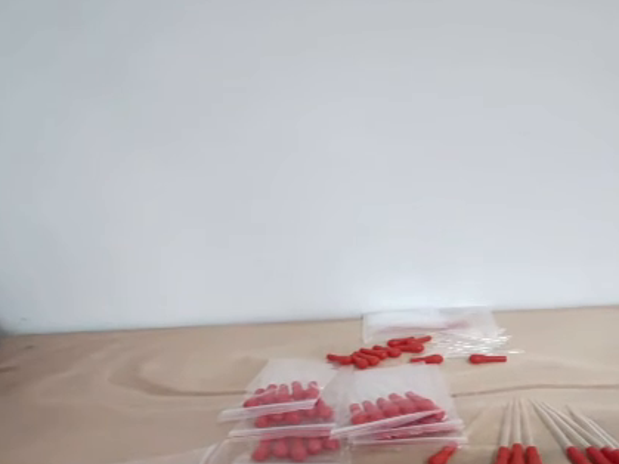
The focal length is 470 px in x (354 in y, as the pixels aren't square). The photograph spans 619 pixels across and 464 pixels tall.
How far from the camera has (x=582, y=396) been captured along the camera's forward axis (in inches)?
15.54

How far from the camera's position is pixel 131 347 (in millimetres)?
668

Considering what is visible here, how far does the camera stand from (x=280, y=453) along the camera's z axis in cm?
36.9

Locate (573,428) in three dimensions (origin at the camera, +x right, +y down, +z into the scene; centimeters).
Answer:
(23.3, 23.0, 34.4)

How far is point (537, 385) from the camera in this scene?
16.65 inches

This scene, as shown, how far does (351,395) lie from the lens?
16.82 inches

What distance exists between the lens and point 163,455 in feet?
1.303

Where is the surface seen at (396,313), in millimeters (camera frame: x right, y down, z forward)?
(121, 152, 633)

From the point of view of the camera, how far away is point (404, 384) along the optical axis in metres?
0.440

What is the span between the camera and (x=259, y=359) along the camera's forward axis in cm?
56.3

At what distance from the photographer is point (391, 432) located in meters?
0.366

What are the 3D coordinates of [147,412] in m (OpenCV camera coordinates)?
(-0.160, 0.240, 0.470)
